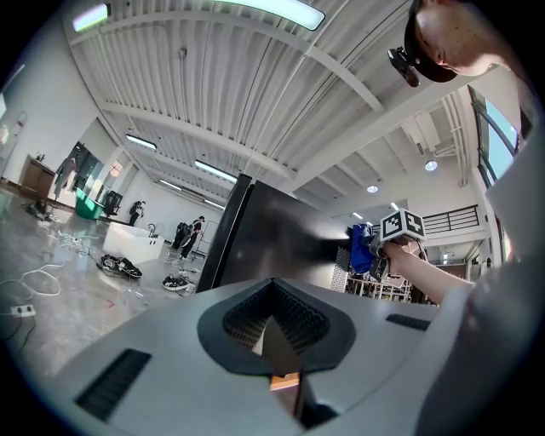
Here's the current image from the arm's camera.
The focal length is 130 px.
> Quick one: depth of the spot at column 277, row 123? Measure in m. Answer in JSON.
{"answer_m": 1.764}
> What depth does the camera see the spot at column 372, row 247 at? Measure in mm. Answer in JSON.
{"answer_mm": 254}
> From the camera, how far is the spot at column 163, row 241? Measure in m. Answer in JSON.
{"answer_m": 2.981}
